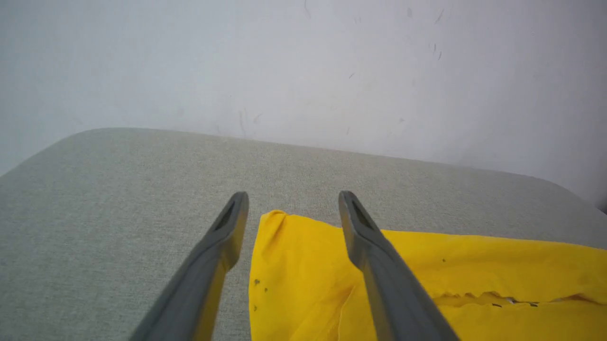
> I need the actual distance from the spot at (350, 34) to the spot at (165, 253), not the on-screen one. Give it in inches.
Best guess: 19.1 inches.
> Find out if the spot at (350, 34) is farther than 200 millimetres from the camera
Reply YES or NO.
YES
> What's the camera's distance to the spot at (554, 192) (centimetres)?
Around 40.5 centimetres.
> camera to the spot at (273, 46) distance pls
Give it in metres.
Roughly 0.478 metres from the viewpoint.
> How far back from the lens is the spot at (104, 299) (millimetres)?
That's 173 millimetres.
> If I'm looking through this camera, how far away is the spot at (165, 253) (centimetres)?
Around 20.8 centimetres.
